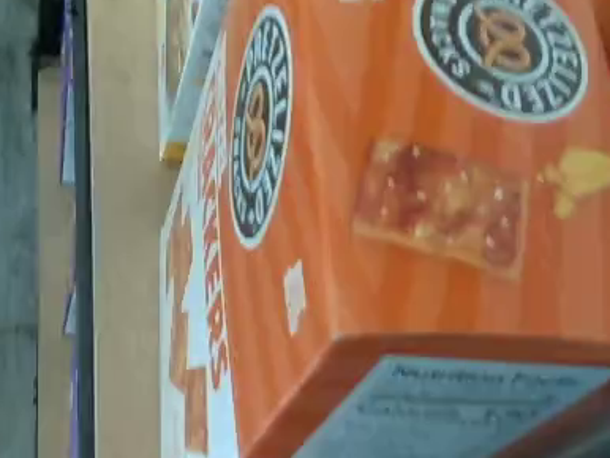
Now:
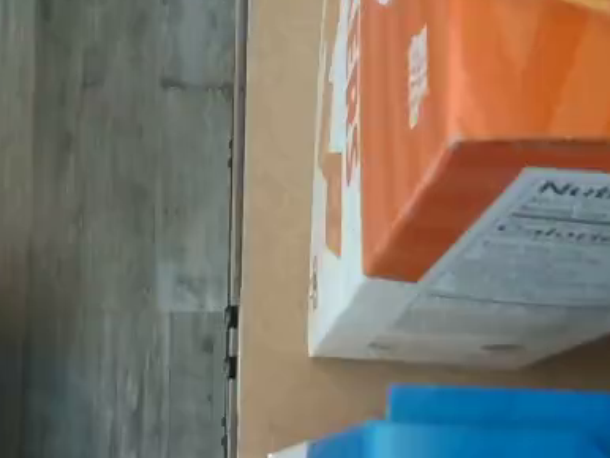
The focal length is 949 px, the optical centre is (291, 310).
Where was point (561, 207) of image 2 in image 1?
[405, 388]
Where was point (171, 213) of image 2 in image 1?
out of view
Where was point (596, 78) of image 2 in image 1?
[427, 293]
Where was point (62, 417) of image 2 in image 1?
out of view
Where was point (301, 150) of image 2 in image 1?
[147, 373]
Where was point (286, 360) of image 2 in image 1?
out of view
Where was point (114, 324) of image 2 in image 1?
out of view
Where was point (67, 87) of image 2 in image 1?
out of view
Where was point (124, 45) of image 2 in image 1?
out of view
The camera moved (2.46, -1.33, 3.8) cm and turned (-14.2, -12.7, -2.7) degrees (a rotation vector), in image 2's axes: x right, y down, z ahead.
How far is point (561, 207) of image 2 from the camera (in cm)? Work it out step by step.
Match in image 1: (405, 388)
Lens distortion: small
Without the rotation = (405, 388) rotated by (14.2, 12.7, 2.7) degrees = (633, 159)
Disparity in x = 633 − 561 = 72 px
Pixels from centre = 633 − 291 = 342 px
Depth = (focal length × move right − pixels from centre × move ahead) ÷ disparity = (949 × 2.46 − 342 × 3.8) ÷ 72 = (2334.54 − 1299.6) ÷ 72 = 1034.94 ÷ 72 = 14.4 cm
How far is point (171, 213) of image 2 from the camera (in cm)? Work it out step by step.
Match in image 1: out of view, so can't triangulate
Depth by eye ≈ 107.9 cm
